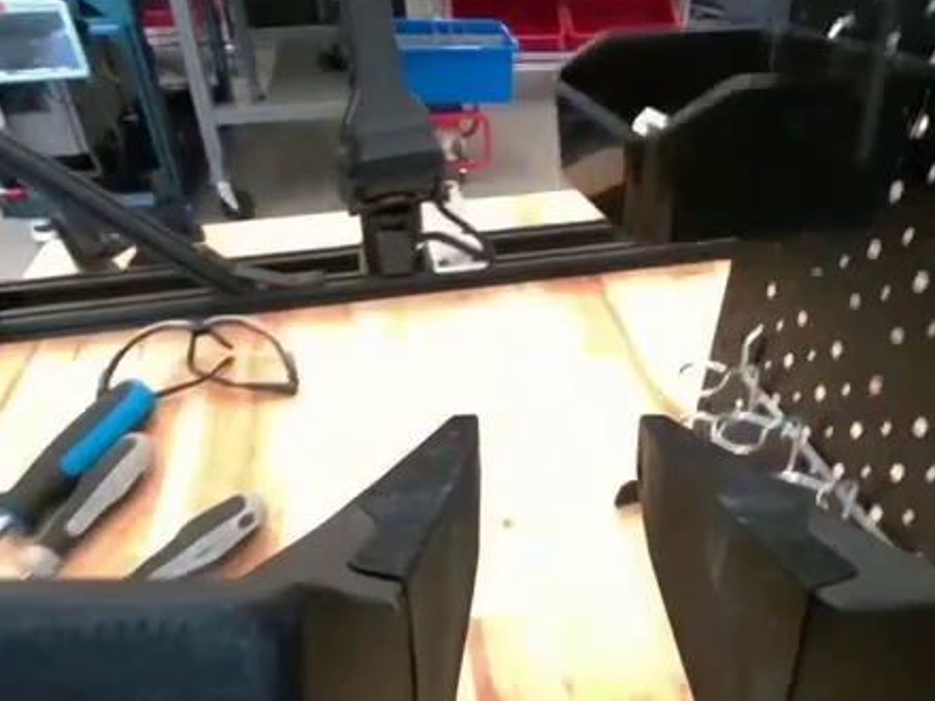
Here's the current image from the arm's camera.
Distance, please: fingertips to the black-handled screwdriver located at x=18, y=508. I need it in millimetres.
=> 421
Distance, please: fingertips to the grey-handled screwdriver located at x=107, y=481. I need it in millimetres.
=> 406
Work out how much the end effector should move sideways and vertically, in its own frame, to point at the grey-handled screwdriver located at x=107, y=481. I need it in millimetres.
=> left by 250 / down by 183
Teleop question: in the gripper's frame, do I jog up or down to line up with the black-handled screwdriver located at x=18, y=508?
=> down
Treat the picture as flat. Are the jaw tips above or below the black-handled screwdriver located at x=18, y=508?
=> above
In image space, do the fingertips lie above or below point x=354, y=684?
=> above
